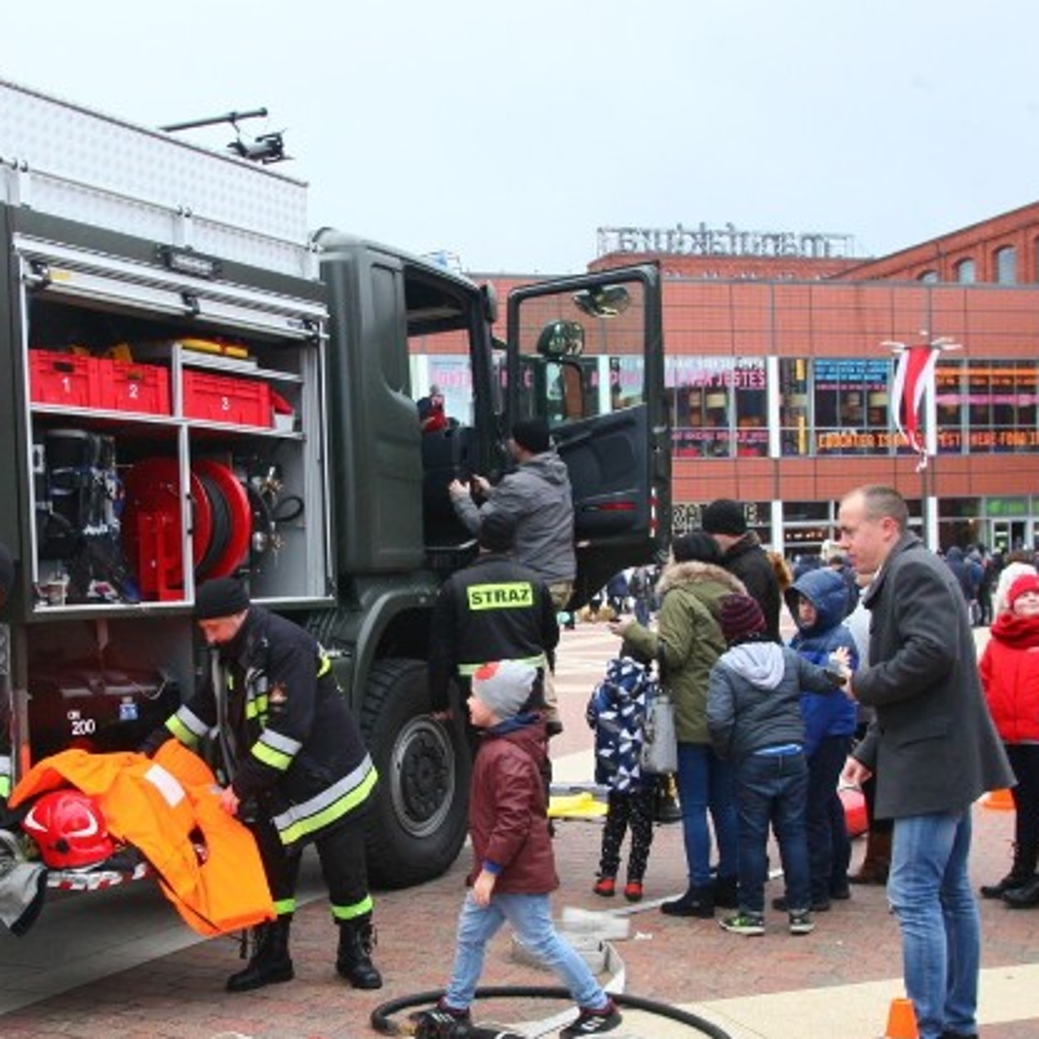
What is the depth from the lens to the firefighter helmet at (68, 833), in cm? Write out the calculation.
Opposite edges: (50, 790), (90, 867)
Actual span parallel to the image plane ≈ 30.6 cm
Span in pixels = √((90 − 50)² + (867 − 790)²) = 87 px
Focal length ≈ 1530 px
Distance from the camera = focal length × actual span / span in pixels = 1530 × 30.6 / 87 = 538.1 cm
